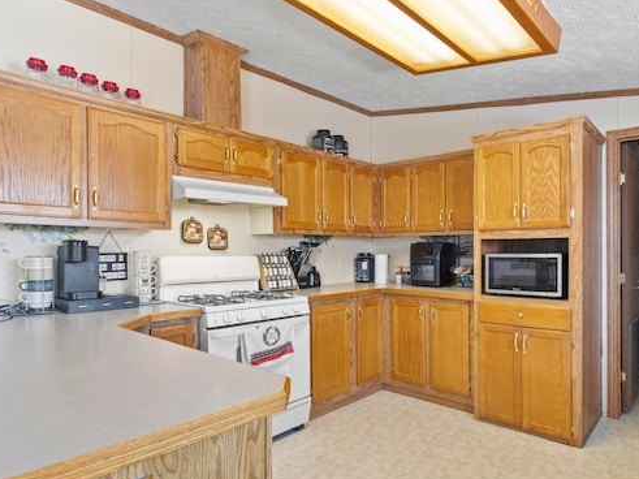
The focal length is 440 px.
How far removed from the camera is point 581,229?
2720 millimetres

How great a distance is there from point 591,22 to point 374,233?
93.4 inches

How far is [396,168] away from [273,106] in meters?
1.24

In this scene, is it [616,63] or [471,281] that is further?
[471,281]

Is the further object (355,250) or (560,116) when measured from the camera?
(355,250)

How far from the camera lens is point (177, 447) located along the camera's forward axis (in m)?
0.85

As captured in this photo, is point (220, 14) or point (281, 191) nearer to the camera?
point (220, 14)

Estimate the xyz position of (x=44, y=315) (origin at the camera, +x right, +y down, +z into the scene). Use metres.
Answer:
(-1.36, 0.38, 2.32)

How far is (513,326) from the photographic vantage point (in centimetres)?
294

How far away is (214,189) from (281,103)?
50.6 inches

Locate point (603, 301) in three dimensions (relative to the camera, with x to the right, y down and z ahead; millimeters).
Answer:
(2204, 480, 3233)

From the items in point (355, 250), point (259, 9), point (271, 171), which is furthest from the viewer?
point (355, 250)

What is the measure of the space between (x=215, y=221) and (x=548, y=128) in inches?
96.2

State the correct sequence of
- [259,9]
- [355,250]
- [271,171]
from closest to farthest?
[259,9], [271,171], [355,250]

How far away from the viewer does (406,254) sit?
437 cm

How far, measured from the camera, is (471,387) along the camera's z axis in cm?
328

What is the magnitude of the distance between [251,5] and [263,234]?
5.39ft

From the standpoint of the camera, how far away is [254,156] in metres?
3.24

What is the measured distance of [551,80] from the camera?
319 centimetres

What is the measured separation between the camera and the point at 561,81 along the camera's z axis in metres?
3.19

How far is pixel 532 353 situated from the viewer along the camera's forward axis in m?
2.85

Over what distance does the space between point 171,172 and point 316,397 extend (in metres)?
1.87

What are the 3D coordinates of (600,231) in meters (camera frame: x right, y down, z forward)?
(2.16, -0.07, 3.22)
